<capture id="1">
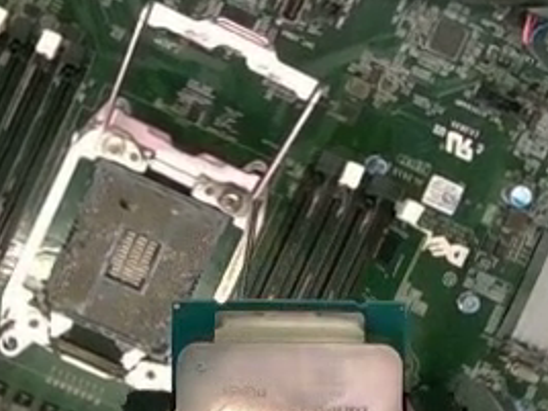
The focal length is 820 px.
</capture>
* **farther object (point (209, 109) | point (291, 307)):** Point (209, 109).
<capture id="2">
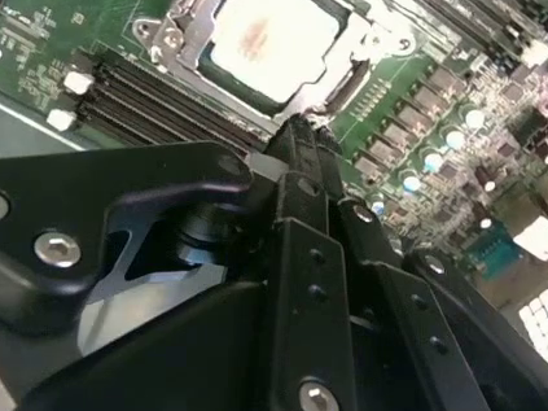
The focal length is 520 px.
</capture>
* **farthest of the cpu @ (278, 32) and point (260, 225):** The cpu @ (278, 32).
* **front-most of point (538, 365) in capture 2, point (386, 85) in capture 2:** Point (538, 365) in capture 2.
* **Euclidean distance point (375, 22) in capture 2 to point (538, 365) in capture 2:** 14.7 cm.
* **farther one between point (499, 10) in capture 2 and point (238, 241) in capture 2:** Point (499, 10) in capture 2.
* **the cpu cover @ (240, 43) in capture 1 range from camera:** 29.1 cm.
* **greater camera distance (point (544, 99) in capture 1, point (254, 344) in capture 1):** Point (544, 99) in capture 1.
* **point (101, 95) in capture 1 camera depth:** 29.1 cm.
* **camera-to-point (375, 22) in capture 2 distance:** 20.2 cm.
